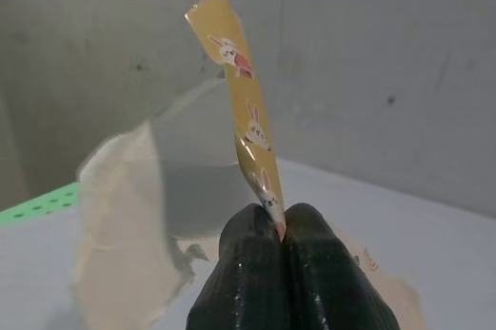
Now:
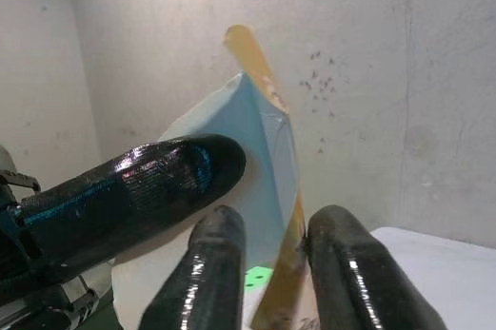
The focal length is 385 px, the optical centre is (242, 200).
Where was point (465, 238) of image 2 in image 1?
[321, 166]
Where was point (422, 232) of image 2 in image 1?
[287, 159]
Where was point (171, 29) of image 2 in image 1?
out of view
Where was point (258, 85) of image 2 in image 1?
moved
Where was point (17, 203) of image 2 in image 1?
moved
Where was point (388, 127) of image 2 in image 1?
[262, 45]
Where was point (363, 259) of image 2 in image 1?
on the gripper
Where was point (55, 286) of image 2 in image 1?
moved
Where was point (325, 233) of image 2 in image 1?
on the gripper
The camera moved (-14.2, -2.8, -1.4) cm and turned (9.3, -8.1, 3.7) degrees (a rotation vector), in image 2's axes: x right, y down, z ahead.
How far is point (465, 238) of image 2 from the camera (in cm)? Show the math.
In image 1: (321, 166)
Lens distortion: small
Without the rotation = (321, 166) rotated by (-9.3, 8.1, -3.7) degrees = (379, 222)
Disparity in x = 379 - 465 = -86 px
Pixels from centre = 379 - 242 = 137 px
Depth = (focal length * move right - pixels from centre * move ahead) / disparity = (385 * (-14.2) - 137 * (-1.4)) / (-86) = (-5467 - (-191.8)) / (-86) = -5275.2 / (-86) = 61.3 cm
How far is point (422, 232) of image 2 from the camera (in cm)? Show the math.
In image 1: (287, 159)
Lens distortion: small
Without the rotation = (287, 159) rotated by (-9.3, 8.1, -3.7) degrees = (342, 217)
Disparity in x = 342 - 422 = -80 px
Pixels from centre = 342 - 242 = 100 px
Depth = (focal length * move right - pixels from centre * move ahead) / disparity = (385 * (-14.2) - 100 * (-1.4)) / (-80) = (-5467 - (-140)) / (-80) = -5327 / (-80) = 66.6 cm
